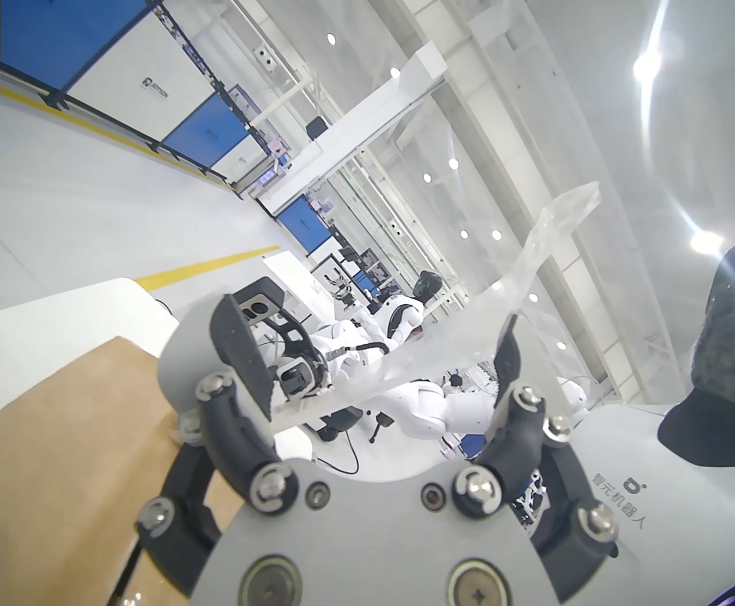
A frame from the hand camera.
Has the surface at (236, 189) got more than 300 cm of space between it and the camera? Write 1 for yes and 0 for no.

1

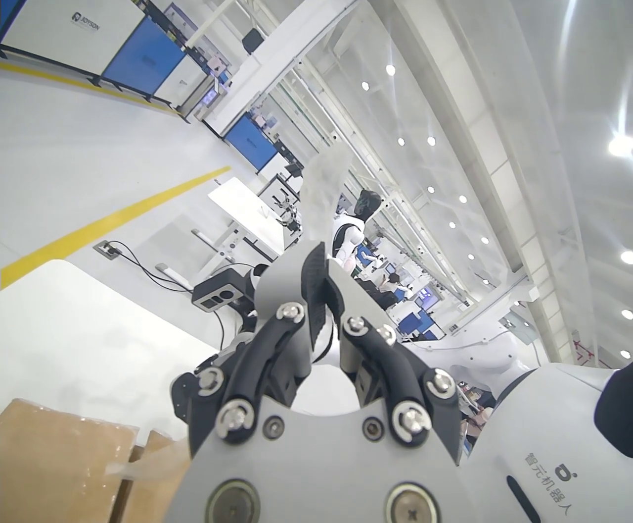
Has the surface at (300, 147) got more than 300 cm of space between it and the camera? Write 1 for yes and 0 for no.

1

